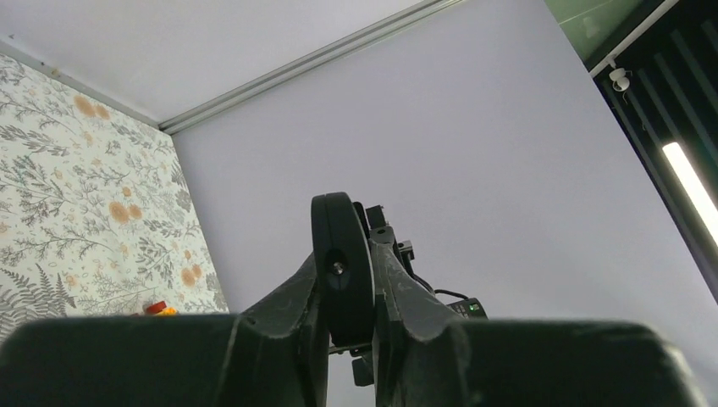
Of pixel (113, 256) and pixel (178, 295), nearest the camera position is pixel (113, 256).
Pixel (529, 196) lies at roughly 31 inches from the camera.
From the viewpoint of this photo, pixel (536, 315) is 29 inches away.
Along the camera's viewing axis, pixel (373, 114) is 34 inches out.
Of the two, pixel (132, 329) and pixel (618, 231), the one nearest the camera is pixel (132, 329).
